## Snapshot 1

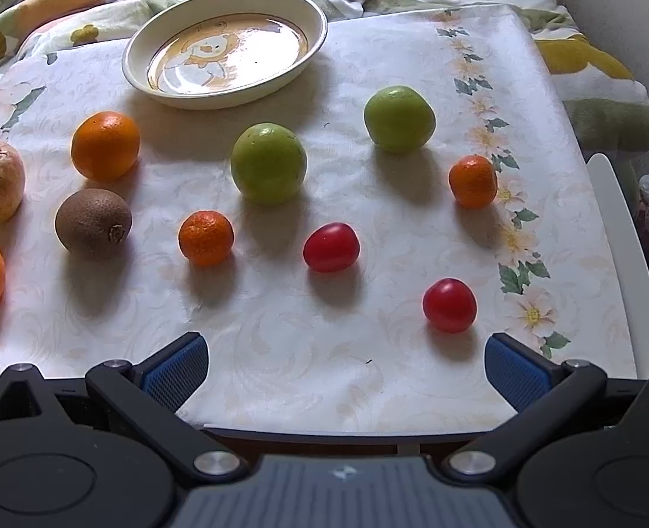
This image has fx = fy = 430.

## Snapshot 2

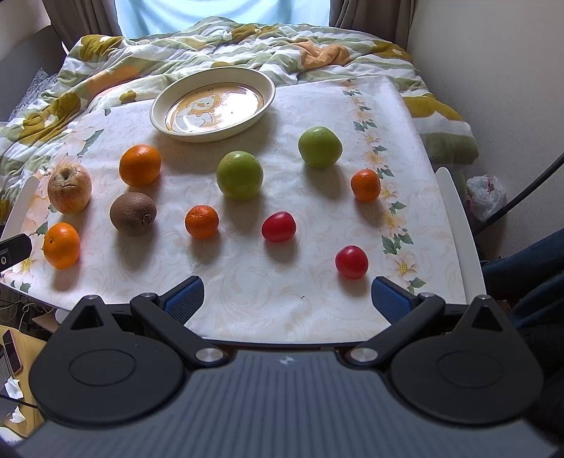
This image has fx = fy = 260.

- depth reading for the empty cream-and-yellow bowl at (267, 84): 38 centimetres.
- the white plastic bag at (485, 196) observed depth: 62 centimetres.
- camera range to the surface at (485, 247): 69 centimetres.
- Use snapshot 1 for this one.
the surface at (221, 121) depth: 34 centimetres.
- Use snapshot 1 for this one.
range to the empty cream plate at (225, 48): 38 centimetres.
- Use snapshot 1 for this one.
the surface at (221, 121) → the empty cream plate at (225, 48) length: 10 centimetres.
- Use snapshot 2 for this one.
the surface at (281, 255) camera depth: 26 centimetres.
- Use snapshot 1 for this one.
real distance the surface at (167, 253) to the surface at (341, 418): 16 centimetres.
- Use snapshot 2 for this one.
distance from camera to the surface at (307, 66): 80 centimetres.
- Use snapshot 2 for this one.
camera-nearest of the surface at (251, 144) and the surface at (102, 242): The surface at (102, 242).
